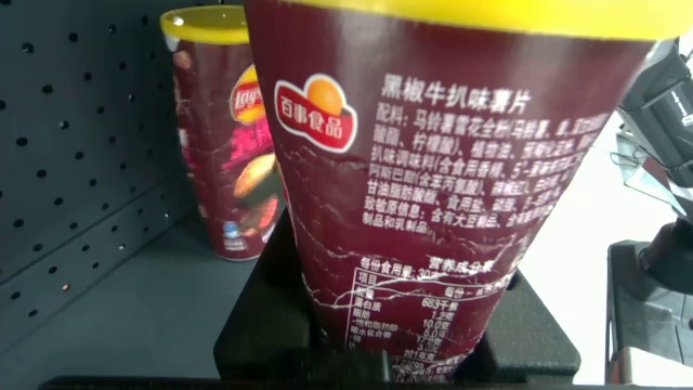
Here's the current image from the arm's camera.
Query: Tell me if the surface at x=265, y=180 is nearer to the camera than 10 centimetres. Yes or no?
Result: no
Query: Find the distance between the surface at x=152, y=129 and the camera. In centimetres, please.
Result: 29.0 centimetres
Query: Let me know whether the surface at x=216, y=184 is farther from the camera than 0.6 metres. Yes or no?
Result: no
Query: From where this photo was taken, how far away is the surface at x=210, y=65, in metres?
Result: 0.208 metres
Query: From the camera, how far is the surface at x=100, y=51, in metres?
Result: 0.227 metres
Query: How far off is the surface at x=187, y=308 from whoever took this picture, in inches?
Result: 11.7 inches
